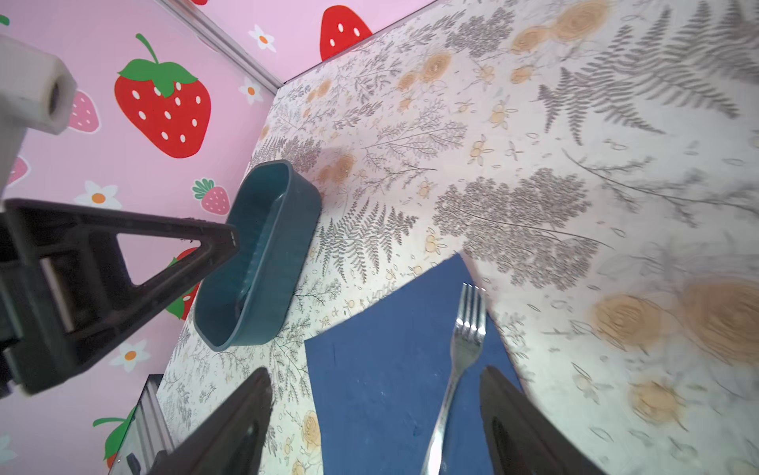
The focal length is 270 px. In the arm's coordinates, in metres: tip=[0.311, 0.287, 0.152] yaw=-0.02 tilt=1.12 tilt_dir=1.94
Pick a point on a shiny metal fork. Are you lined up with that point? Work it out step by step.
Shiny metal fork: at (467, 339)
Going straight down, the gripper lands at: (489, 387)
Offset right in the image ≈ -0.009 m
Offset up in the image ≈ 0.031 m
Image right, in the arm's axes = (cos(yaw), sin(yaw)) = (cos(-0.02), sin(-0.02)) = (1.000, -0.020)
Image up, in the arm's axes = (-sin(yaw), cos(yaw)) = (0.020, 1.000)
Move = offset right * image right + offset up * image up = -0.009 * (1.000, -0.020) + 0.031 * (0.020, 1.000) = (-0.008, 0.031) m
New position = tip + move = (0.311, 0.287) + (-0.008, 0.031) = (0.303, 0.318) m
Distance to move = sqrt((-0.008)^2 + 0.031^2) = 0.032 m
Lined up (within 0.02 m)? 0.032 >= 0.02, so no
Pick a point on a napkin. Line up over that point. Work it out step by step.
Napkin: at (380, 358)
Going straight down, the gripper lands at: (489, 387)
Offset right in the image ≈ -0.092 m
Offset up in the image ≈ 0.023 m
Image right, in the arm's axes = (cos(yaw), sin(yaw)) = (cos(-0.02), sin(-0.02)) = (1.000, -0.020)
Image up, in the arm's axes = (-sin(yaw), cos(yaw)) = (0.020, 1.000)
Move = offset right * image right + offset up * image up = -0.092 * (1.000, -0.020) + 0.023 * (0.020, 1.000) = (-0.092, 0.025) m
New position = tip + move = (0.311, 0.287) + (-0.092, 0.025) = (0.219, 0.312) m
Distance to move = sqrt((-0.092)^2 + 0.025^2) = 0.095 m
Lined up already (within 0.02 m)? 0.095 >= 0.02, so no
